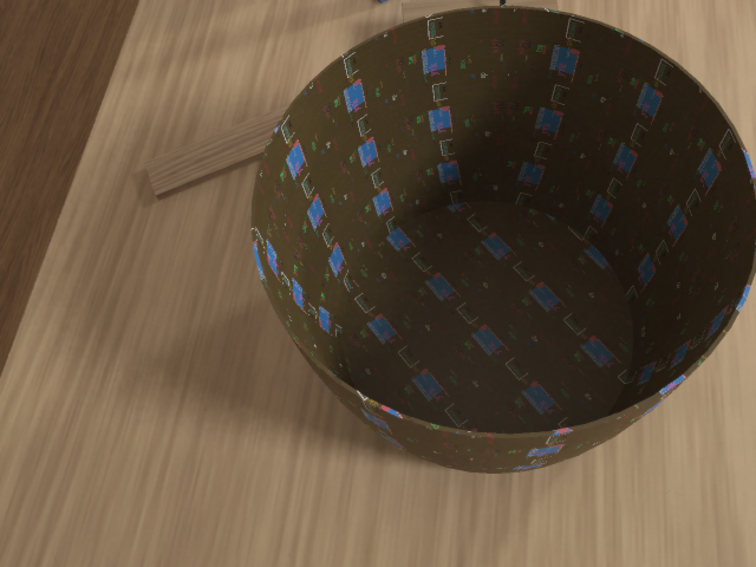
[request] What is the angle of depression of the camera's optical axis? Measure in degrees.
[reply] 64°
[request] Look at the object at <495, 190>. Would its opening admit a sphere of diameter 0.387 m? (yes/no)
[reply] no
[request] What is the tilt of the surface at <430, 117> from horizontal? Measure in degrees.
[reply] 84°
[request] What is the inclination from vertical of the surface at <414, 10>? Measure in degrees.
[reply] 90°
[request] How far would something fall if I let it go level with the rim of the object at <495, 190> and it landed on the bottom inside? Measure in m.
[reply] 0.165 m
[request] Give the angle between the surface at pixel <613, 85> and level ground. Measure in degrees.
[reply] 88°
